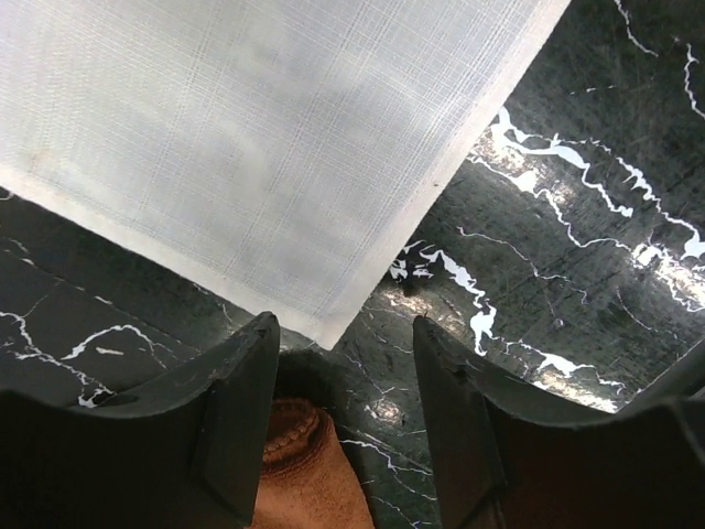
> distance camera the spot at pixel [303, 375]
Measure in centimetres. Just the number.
18.1
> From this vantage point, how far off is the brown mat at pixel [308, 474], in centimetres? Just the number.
16.4
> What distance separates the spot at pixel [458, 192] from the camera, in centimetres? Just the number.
14.8
